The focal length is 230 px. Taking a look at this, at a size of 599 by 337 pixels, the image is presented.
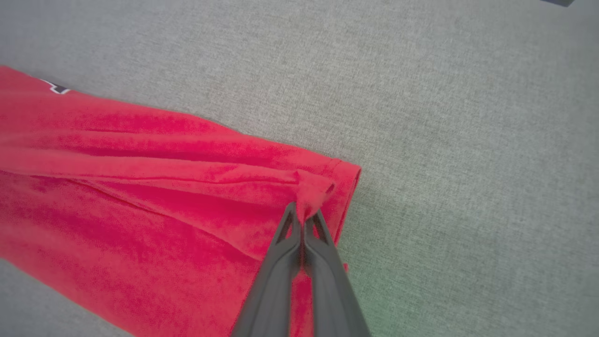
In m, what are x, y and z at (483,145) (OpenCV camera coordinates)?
(0.117, -0.024, 0.143)

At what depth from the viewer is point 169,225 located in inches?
5.77

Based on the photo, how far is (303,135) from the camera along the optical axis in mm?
156

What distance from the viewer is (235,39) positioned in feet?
0.611

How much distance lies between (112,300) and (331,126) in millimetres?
181

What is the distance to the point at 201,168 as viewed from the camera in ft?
0.455

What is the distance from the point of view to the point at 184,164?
141mm

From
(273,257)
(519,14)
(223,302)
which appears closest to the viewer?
(273,257)

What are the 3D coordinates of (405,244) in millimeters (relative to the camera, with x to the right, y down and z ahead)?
(62, 35, 134)

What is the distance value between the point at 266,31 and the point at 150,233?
6.90 inches

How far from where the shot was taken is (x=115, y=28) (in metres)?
0.211

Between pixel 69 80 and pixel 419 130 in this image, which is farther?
pixel 69 80

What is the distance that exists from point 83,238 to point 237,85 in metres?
0.151

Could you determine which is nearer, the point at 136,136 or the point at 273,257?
the point at 273,257

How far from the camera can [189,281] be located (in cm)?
13.8

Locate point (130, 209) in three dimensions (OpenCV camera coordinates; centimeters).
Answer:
(-11.3, 1.7, 15.1)

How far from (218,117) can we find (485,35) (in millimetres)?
209

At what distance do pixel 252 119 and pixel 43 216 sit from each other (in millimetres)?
167

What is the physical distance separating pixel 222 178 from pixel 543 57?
241 mm

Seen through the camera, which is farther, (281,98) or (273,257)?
(281,98)

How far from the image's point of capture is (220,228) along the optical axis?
0.137 m

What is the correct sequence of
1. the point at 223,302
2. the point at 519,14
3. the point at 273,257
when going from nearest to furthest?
the point at 273,257 < the point at 223,302 < the point at 519,14

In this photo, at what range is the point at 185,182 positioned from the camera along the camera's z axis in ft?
0.448
